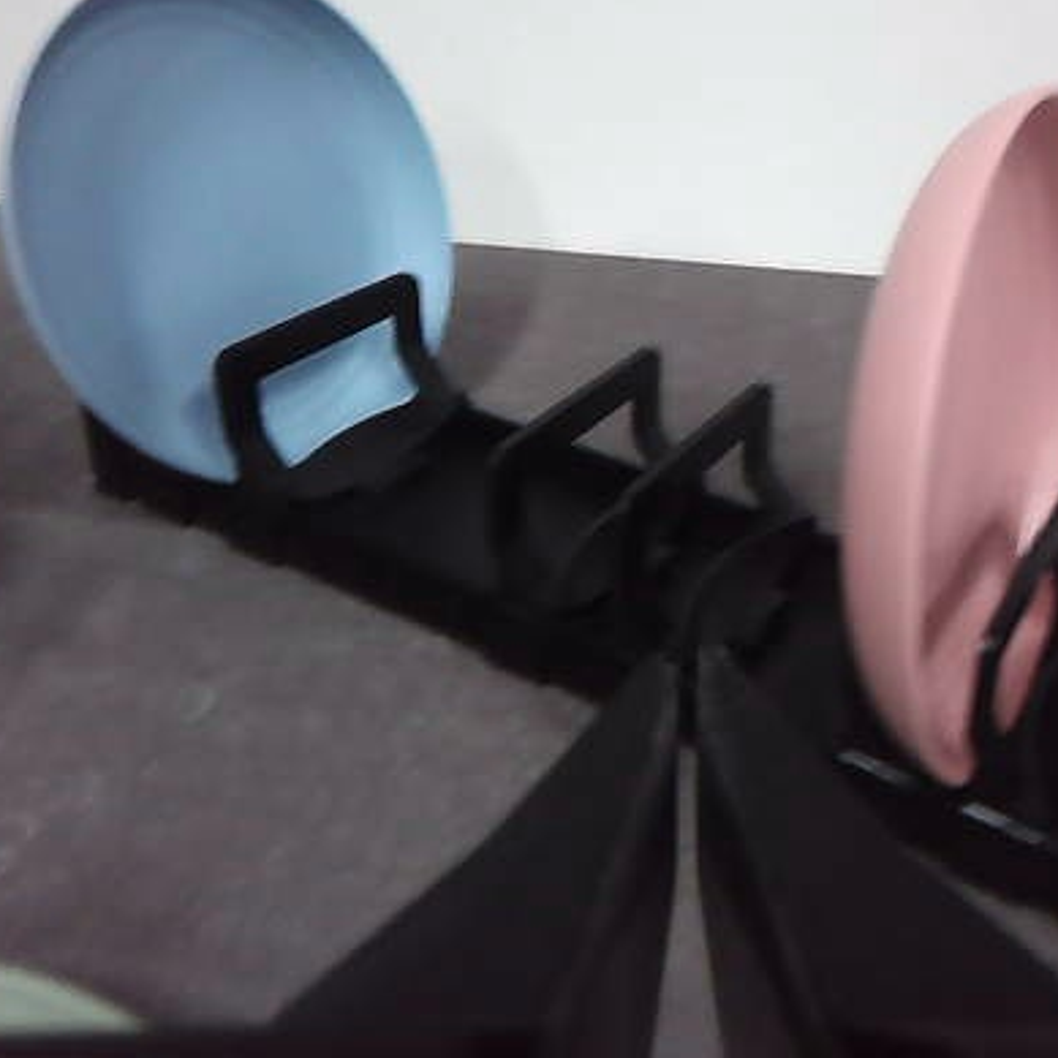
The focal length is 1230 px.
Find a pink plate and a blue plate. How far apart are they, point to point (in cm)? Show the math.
Pink plate: at (975, 398), depth: about 39.0 cm
Blue plate: at (218, 161), depth: about 48.3 cm
Gap across the image: about 28.9 cm
Depth gap = 48.3 - 39.0 = 9.3 cm
Straight-line distance = sqrt(gap across the image^2 + depth gap^2) = sqrt(28.9^2 + 9.3^2) = 30.4 cm
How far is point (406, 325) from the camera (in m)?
0.515
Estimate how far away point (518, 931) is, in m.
0.075
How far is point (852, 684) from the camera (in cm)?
39.4
